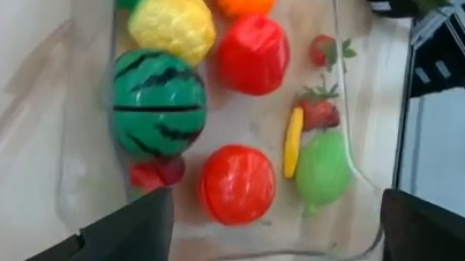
Would you be wrong to say the striped watermelon near (158, 95) is in neither the centre nor the right of the picture?
no
Suppose the picture is drawn on a screen starting at its top row. Which shows up first, the striped watermelon near (158, 95) or the yellow pineapple near (169, 24)?
the yellow pineapple
